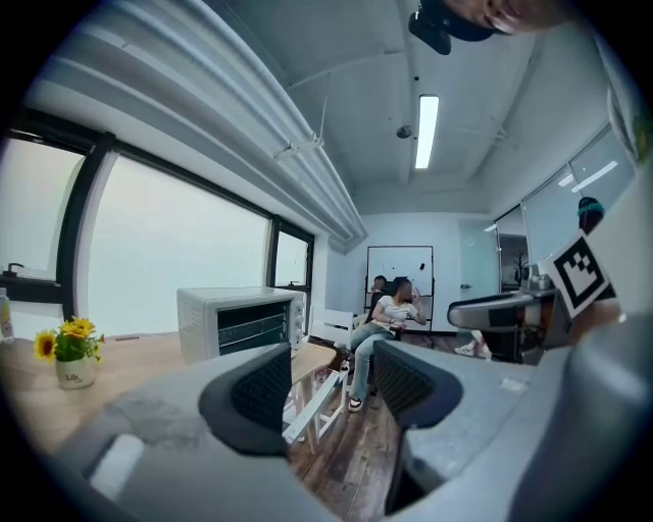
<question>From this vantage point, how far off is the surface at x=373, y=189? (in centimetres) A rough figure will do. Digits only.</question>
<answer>318</answer>
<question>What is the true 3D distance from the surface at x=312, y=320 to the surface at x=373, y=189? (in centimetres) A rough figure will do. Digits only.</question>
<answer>314</answer>
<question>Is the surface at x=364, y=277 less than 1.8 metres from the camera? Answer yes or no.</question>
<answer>No.</answer>
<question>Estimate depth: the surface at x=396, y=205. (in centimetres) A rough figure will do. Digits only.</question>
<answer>297</answer>
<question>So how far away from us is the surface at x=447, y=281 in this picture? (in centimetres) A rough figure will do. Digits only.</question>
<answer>246</answer>
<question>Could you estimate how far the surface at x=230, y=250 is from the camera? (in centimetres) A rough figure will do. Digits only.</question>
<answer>124</answer>
